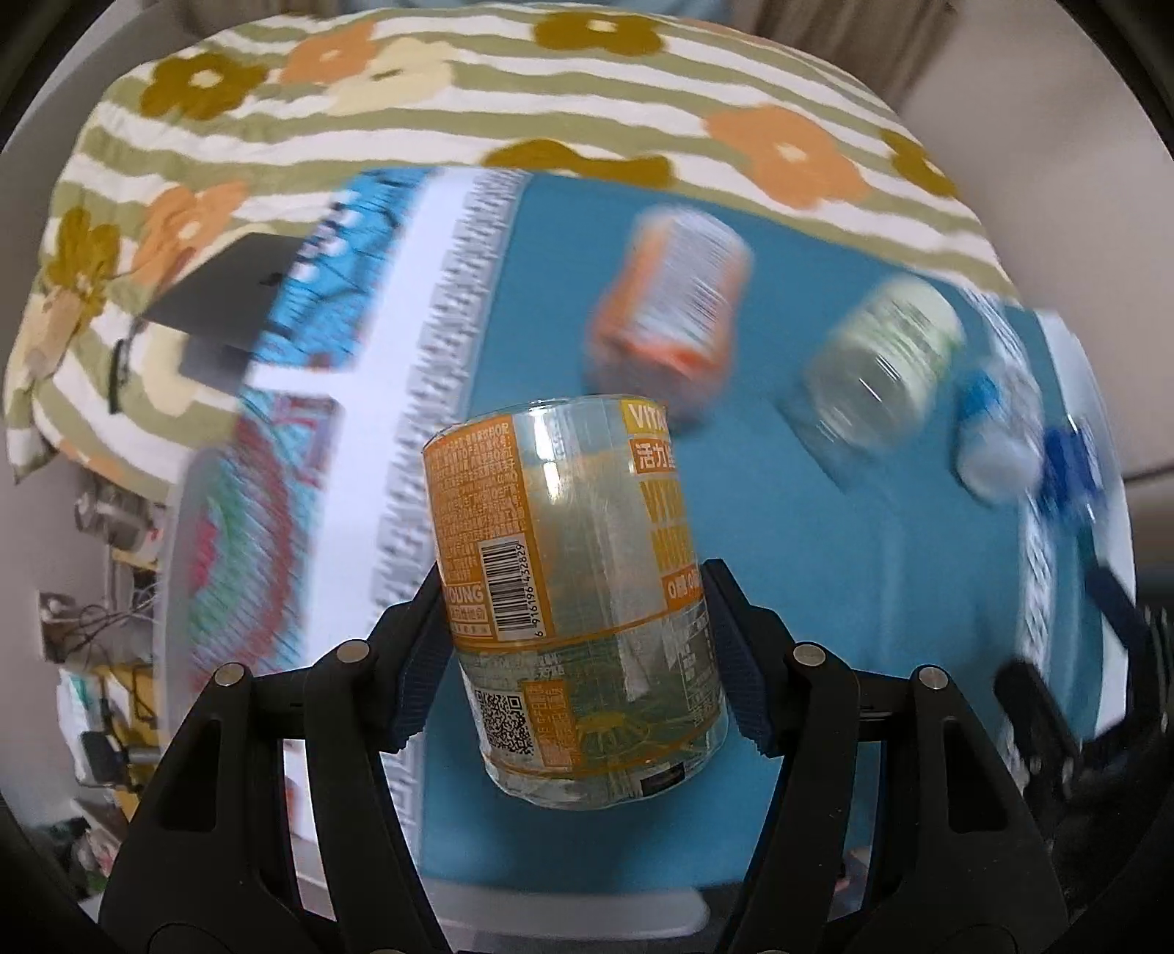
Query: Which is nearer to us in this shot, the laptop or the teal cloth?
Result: the teal cloth
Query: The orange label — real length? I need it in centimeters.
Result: 4.2 cm
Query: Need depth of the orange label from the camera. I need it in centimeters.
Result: 8.2 cm
